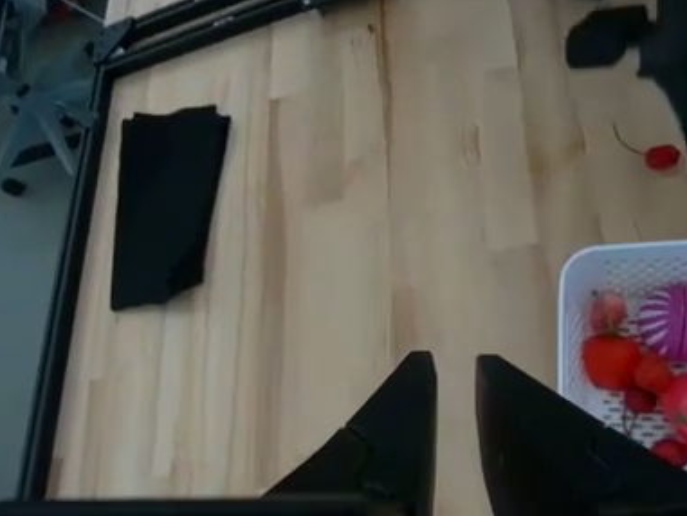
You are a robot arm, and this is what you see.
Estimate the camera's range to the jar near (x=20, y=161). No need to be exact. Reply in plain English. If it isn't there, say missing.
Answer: missing
Tell me if the spot at (x=565, y=383) is farther away than the spot at (x=473, y=119).
Answer: No
Give me the range from the camera to the spot at (x=271, y=161). No need to be exact. Reply in plain English.
Answer: The spot at (x=271, y=161) sits about 65 centimeters away.
Locate a stem and estimate the distance from the camera (centimeters). If it isn't there, say missing.
Answer: (x=660, y=157), 46 centimeters
